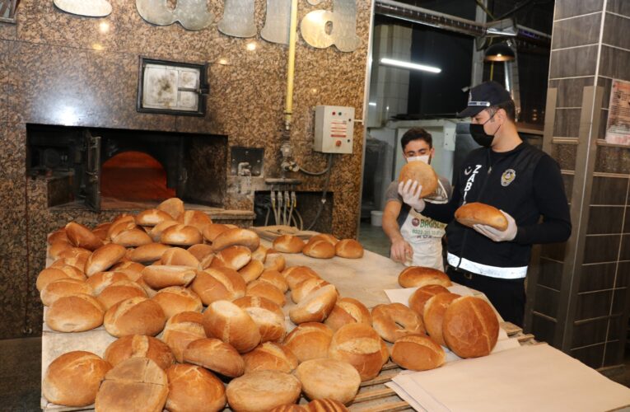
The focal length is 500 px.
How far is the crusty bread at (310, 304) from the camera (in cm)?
148.1
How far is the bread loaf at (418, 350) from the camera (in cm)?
136.7
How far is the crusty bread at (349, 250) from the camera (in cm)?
257.0
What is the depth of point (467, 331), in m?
1.440
